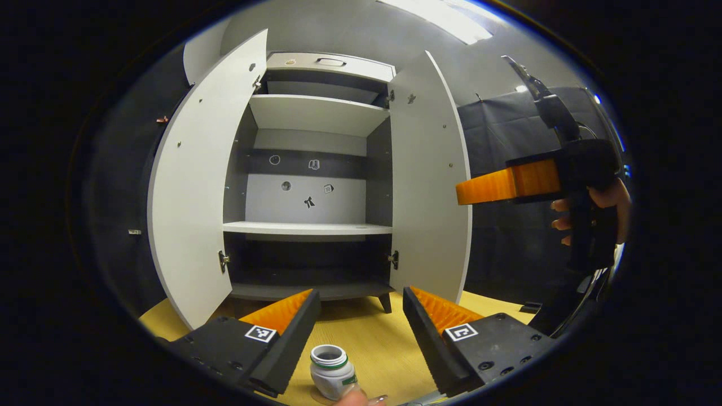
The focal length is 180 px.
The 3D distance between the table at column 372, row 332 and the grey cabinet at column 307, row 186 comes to 0.655 metres.
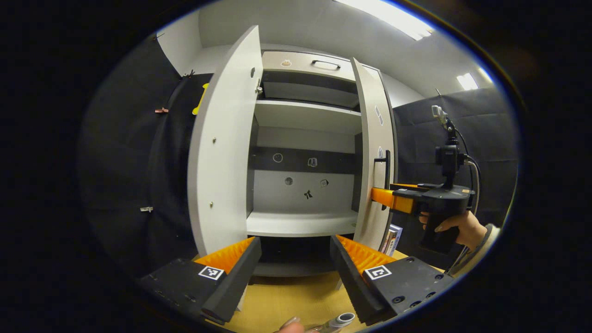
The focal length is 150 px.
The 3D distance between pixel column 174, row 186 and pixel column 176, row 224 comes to 0.302 metres.
